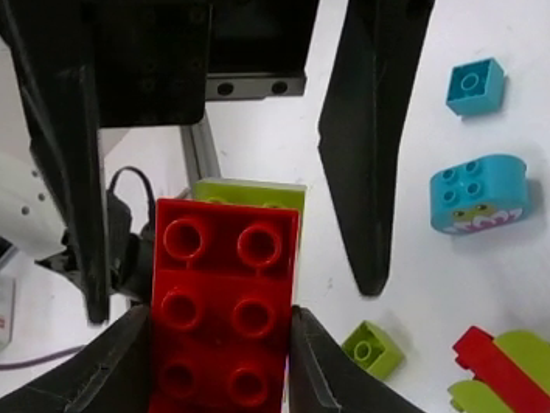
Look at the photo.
Depth to the red eight-stud brick at (218, 334), please.
roughly 13.5 cm
For this image, is the camera closer to pixel (395, 50) or not, when compared with pixel (232, 165)? True or false?
true
Please estimate how far the red eight-stud brick at (218, 334) lies from pixel (468, 98).
roughly 35.3 cm
Please tell me the depth of pixel (266, 173) as seen from the camera.
roughly 60.3 cm
In terms of distance from the camera, by what margin does pixel (468, 98) exceed pixel (167, 235)?
roughly 30.7 cm
Between pixel (212, 230) and pixel (384, 0), which is nearer the lens?
pixel (212, 230)
